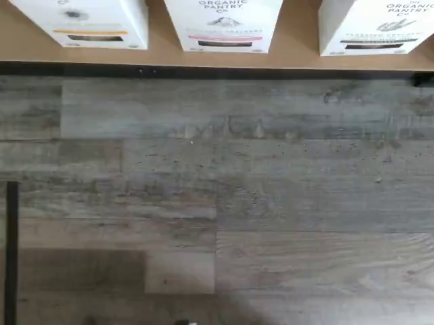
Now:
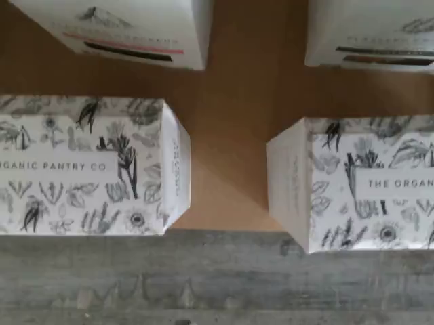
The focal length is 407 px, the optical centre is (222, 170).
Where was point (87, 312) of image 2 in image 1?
[192, 140]
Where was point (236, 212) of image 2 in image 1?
[297, 56]
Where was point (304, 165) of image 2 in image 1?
out of view
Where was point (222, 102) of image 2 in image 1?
out of view
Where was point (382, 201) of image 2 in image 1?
out of view
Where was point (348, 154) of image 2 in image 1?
out of view
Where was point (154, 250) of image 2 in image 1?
[236, 100]
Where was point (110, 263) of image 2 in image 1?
[206, 109]
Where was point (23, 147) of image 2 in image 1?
out of view
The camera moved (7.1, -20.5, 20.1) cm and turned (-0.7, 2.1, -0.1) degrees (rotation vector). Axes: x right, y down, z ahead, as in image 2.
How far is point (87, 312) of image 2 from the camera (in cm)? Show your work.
Match in image 1: (192, 140)
Lens distortion: small
Corrected for the turn = (192, 140) rotated by (0.7, -2.1, 0.1) degrees = (177, 135)
Parallax in y = 135 - 312 = -177 px
Pixels from centre = 135 - 170 = -35 px
Depth = (focal length * move down - pixels from centre * move ahead) / parallax = (407 * (-20.5) - (-35) * 20.1) / (-177) = (-8343.5 - (-703.5)) / (-177) = -7640 / (-177) = 43.2 cm
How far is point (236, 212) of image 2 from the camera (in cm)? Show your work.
Match in image 1: (297, 56)
Lens distortion: small
Corrected for the turn = (297, 56) rotated by (0.7, -2.1, 0.1) degrees = (282, 51)
Parallax in y = 51 - 212 = -161 px
Pixels from centre = 51 - 170 = -119 px
Depth = (focal length * move down - pixels from centre * move ahead) / parallax = (407 * (-20.5) - (-119) * 20.1) / (-161) = (-8343.5 - (-2391.9)) / (-161) = -5951.6 / (-161) = 37.0 cm
